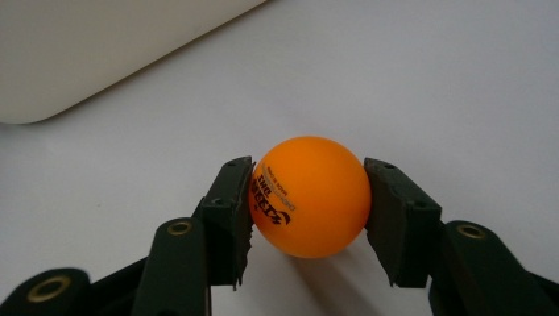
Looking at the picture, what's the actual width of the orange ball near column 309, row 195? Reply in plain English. A gripper closing on the orange ball near column 309, row 195 needs an opening of about 0.031 metres.
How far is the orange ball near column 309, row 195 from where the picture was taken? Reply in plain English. The estimated depth of the orange ball near column 309, row 195 from the camera is 0.067 metres.
